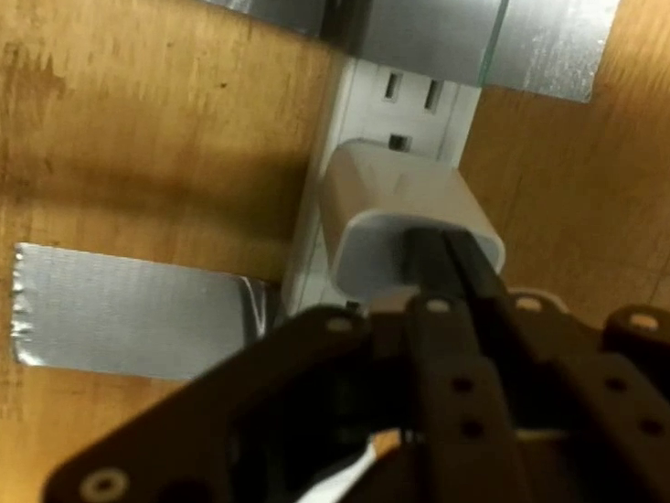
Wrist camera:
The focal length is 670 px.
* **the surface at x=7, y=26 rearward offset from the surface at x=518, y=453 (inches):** 4.9
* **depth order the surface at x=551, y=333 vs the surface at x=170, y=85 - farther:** surface at x=170, y=85
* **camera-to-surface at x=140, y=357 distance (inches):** 10.1
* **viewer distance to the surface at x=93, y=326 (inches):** 9.8
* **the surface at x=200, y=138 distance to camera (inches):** 9.1
